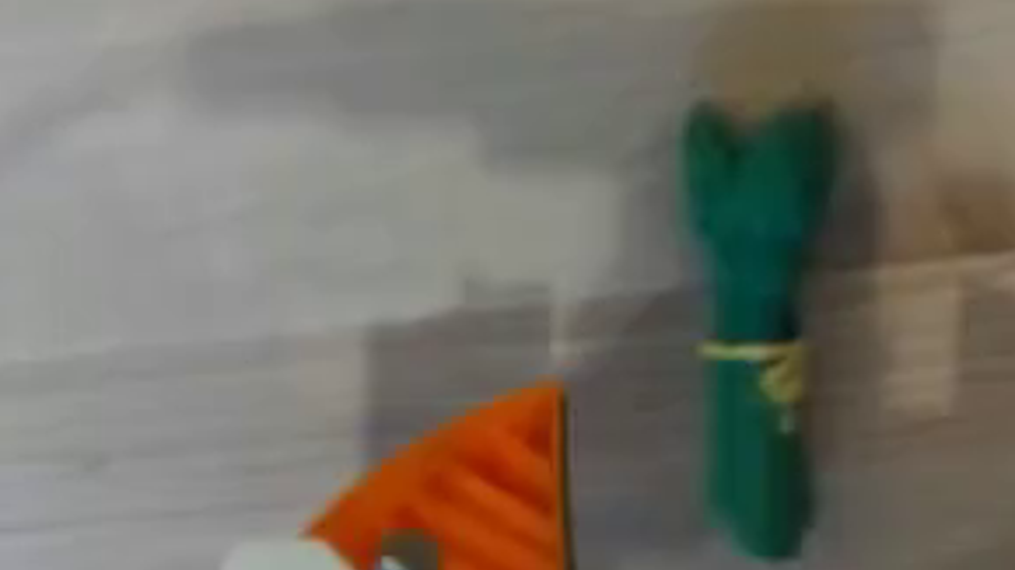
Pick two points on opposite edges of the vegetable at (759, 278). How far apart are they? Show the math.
Actual size ≈ 10.3 cm
Edge pixels: (759, 103), (759, 557)
Size in the image = 557 - 103 = 454 px
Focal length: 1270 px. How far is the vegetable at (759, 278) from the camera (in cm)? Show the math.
Distance from the camera = focal length × actual size / size in the image = 1270 × 10.3 / 454 = 28.8 cm
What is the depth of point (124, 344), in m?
0.293
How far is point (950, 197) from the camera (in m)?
0.293
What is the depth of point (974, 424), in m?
0.299
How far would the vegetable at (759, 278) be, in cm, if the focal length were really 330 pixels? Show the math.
Distance from the camera = focal length × actual size / size in the image = 330 × 10.3 / 454 = 7.5 cm
